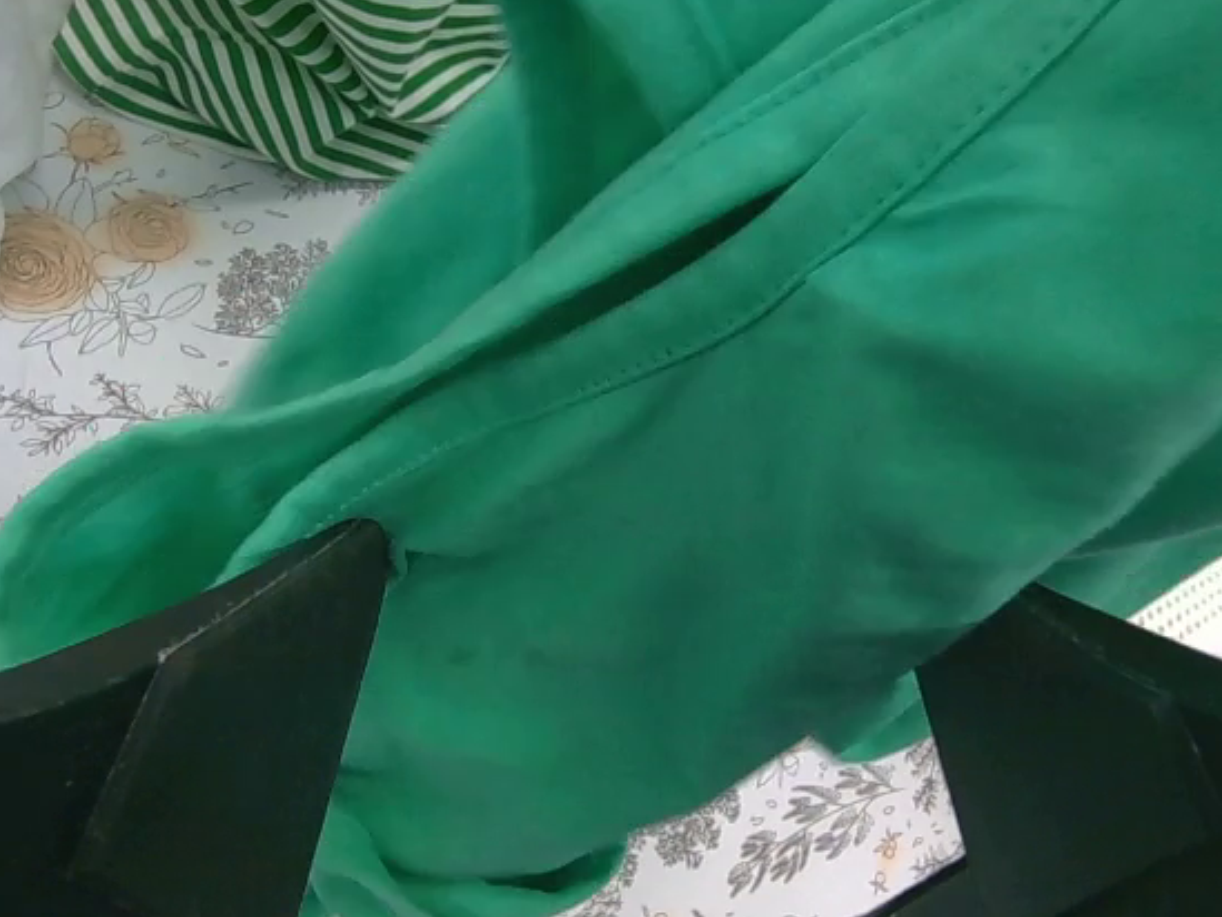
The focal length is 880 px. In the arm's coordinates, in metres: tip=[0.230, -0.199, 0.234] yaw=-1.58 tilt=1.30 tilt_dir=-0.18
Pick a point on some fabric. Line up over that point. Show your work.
Fabric: pixel (833, 299)
Going straight down, the gripper lands at: (637, 545)
Offset right in the picture ~ -0.013 m, after correcting for the viewing angle (in raw pixels, the point is right of the landing spot)
Offset up in the picture ~ 0.011 m
Picture right, in the arm's axes = (cos(yaw), sin(yaw)) = (cos(-1.58), sin(-1.58)) = (-0.009, -1.000)
Picture up, in the arm's axes = (-sin(yaw), cos(yaw)) = (1.000, -0.009)
Move = offset right * picture right + offset up * picture up = -0.013 * (-0.009, -1.000) + 0.011 * (1.000, -0.009) = (0.011, 0.013) m
Target = tip + move = (0.230, -0.199) + (0.011, 0.013) = (0.241, -0.186) m
Distance to move = sqrt(0.011**2 + 0.013**2) = 0.017 m
Lined up before the move (within 0.02 m)? 0.017 < 0.02, so yes
